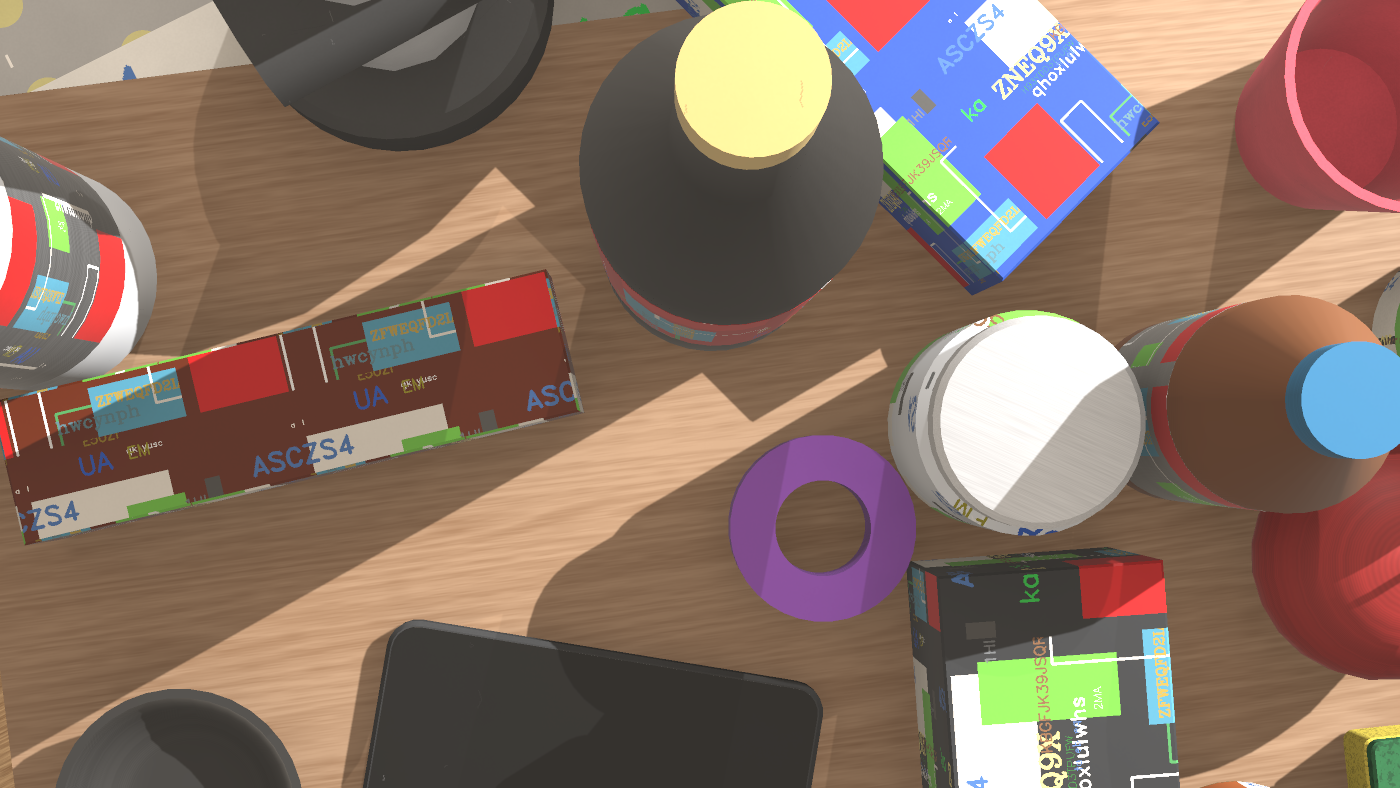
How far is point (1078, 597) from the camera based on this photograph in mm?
598

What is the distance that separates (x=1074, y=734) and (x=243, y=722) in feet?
0.889

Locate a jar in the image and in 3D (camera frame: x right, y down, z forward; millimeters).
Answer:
[1017, 423], at (93, 9, 576)

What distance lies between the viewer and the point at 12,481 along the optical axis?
0.632 m

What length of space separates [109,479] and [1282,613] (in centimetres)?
38.0

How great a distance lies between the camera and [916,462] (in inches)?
24.05

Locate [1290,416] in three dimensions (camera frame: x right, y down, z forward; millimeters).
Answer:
(153, 6, 509)

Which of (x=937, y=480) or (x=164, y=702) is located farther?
(x=164, y=702)

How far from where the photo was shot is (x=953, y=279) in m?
0.676

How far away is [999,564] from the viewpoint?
2.063 ft

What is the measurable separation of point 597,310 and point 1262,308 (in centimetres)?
22.9

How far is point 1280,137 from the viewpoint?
61.0 centimetres

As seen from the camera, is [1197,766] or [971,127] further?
[1197,766]

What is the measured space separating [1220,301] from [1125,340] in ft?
0.126

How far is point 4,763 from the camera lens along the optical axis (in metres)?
1.545

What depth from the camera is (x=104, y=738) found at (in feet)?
2.129

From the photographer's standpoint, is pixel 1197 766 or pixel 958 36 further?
pixel 1197 766

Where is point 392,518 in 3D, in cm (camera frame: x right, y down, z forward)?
(-10.5, 4.3, 67.0)
